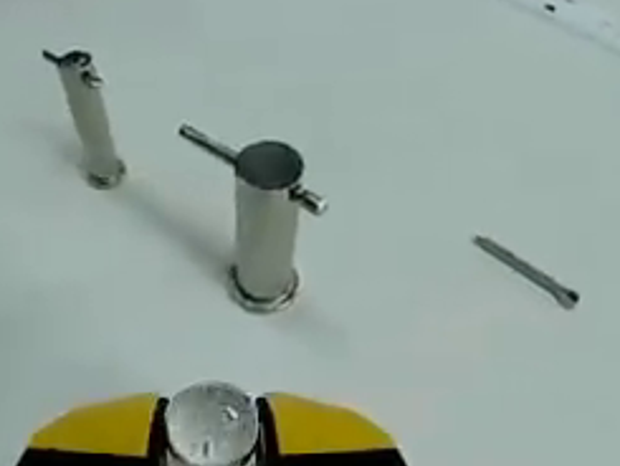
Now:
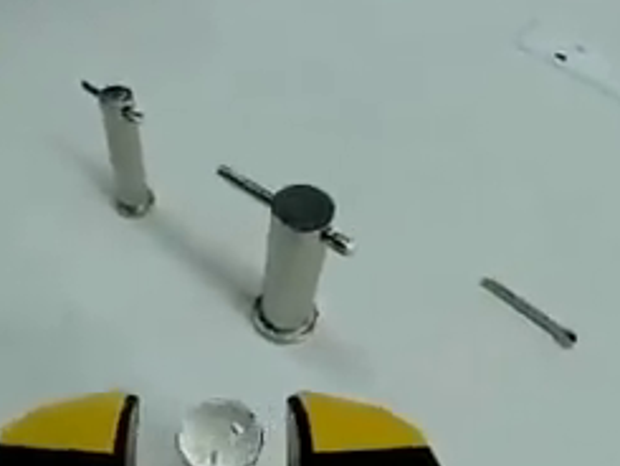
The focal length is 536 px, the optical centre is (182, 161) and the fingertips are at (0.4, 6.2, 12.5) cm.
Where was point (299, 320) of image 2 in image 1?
[278, 288]
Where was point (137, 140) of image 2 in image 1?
[102, 107]
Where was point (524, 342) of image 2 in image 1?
[520, 303]
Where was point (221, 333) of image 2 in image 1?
[197, 306]
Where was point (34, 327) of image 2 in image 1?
[7, 309]
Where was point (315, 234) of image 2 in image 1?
[283, 193]
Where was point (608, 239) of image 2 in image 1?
[604, 192]
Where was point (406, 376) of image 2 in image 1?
[390, 346]
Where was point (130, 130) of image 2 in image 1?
[92, 97]
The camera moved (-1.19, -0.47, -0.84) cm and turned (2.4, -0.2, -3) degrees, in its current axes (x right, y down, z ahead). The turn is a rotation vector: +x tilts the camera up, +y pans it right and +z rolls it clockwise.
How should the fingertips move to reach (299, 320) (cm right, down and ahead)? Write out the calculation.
Match in image 1: (278, 288)
Lens distortion: too large to triangulate
Depth by eye ≈ 18.8 cm
Right of the camera ≈ 4.3 cm
Down from the camera ≈ 5.8 cm
From the fingertips = (right, down, depth) - fingertips = (4.3, 5.8, 18.8) - (0.4, 6.2, 12.5) = (3.9, -0.4, 6.3) cm
Would closing now pinch that exact spot? no
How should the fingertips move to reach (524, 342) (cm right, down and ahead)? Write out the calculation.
Match in image 1: (520, 303)
Lens distortion: too large to triangulate
Depth by eye ≈ 18.0 cm
Right of the camera ≈ 14.2 cm
Down from the camera ≈ 7.5 cm
From the fingertips = (right, down, depth) - fingertips = (14.2, 7.5, 18.0) - (0.4, 6.2, 12.5) = (13.8, 1.3, 5.5) cm
Would closing now pinch that exact spot? no
